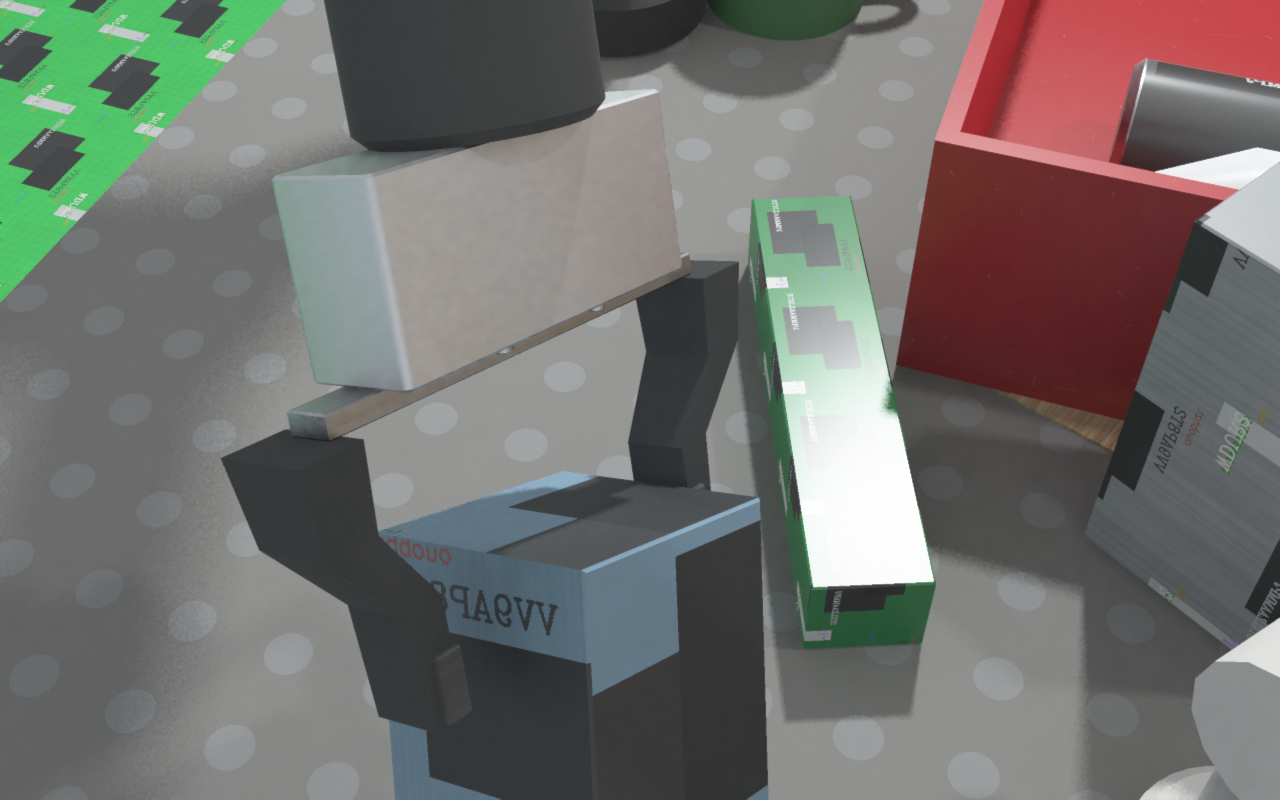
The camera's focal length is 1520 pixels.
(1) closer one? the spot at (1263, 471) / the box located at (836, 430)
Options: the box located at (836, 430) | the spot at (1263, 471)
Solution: the spot at (1263, 471)
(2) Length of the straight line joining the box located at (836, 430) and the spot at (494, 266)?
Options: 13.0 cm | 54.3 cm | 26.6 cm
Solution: 26.6 cm
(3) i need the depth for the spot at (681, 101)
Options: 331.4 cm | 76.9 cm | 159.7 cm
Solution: 76.9 cm
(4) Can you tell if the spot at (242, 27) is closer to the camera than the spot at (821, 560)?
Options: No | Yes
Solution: No
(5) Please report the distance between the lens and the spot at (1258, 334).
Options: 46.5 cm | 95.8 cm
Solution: 46.5 cm
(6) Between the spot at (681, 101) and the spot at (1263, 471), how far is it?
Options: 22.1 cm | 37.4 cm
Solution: 37.4 cm
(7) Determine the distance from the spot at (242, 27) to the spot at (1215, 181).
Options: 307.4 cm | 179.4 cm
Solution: 179.4 cm
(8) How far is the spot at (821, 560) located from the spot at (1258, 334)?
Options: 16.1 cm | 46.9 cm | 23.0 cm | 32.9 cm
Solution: 16.1 cm
